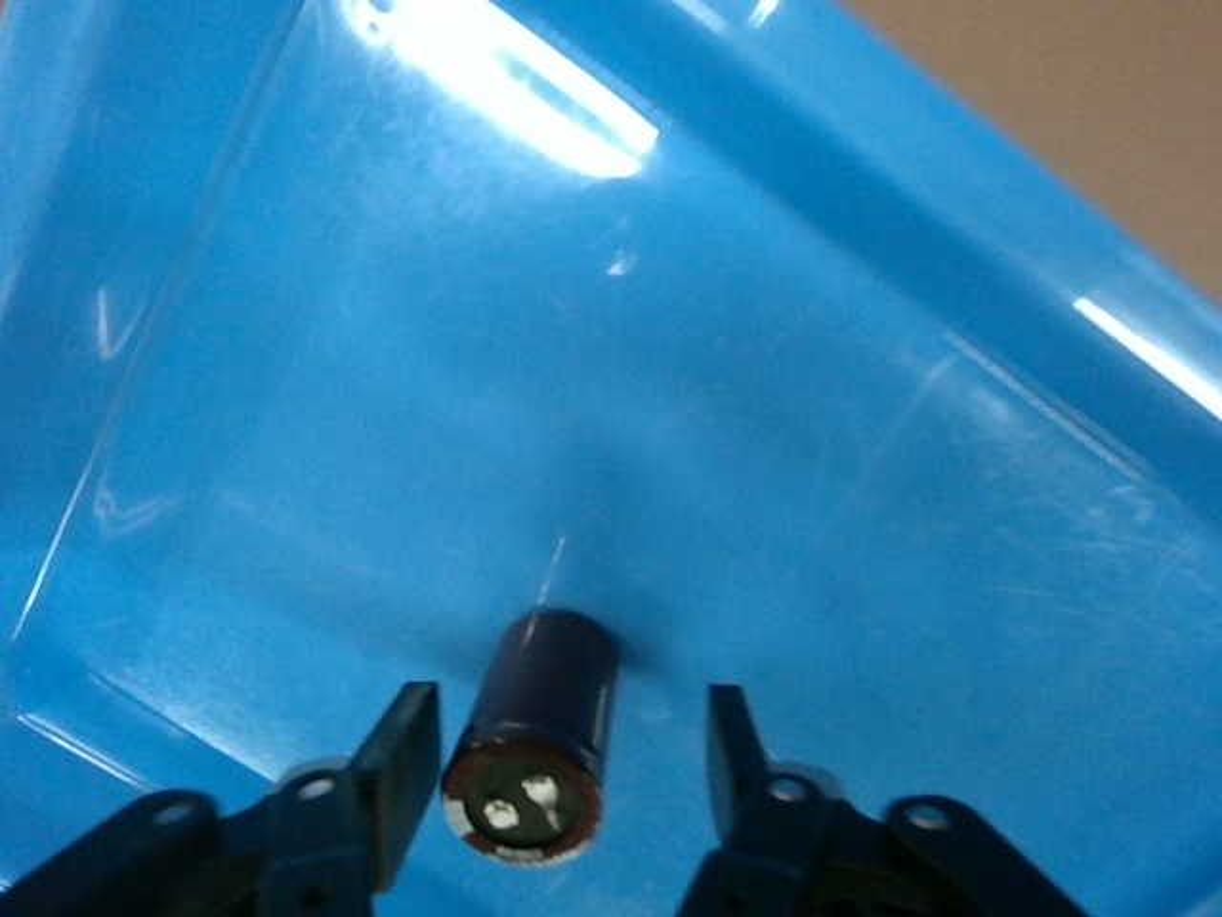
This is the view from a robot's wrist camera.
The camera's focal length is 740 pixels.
Planning a pinch grasp on the capacitor located at (545, 738): how wide is it? Roughly is fine.
3cm.
What is the real-world size of the capacitor located at (545, 738) at its longest?
1: 17cm 2: 5cm 3: 9cm 4: 3cm
2
Report the depth value at the capacitor located at (545, 738).
1: 9cm 2: 13cm
2
Give me the range from the camera to the blue tray located at (764, 383).
1: 61cm 2: 30cm 3: 15cm
3
